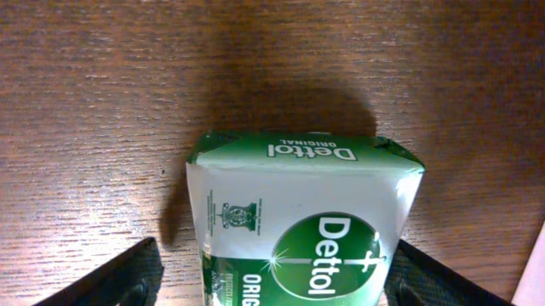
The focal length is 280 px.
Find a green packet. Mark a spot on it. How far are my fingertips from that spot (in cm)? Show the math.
Where the fingertips would meet: pixel (270, 251), depth ≈ 9.5 cm
Green packet: pixel (301, 195), depth ≈ 6.3 cm
Ahead = object depth − fingertip depth = 6.3 − 9.5 = -3.2 cm
Right of the fingertips ≈ 0.7 cm
Down from the fingertips ≈ -2.4 cm
Total distance = √(ahead² + right² + down²) = √((-3.2)² + 0.7² + (-2.4)²) = 4.1 cm
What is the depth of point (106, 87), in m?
0.078
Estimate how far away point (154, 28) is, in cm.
7.2
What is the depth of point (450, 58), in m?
0.077
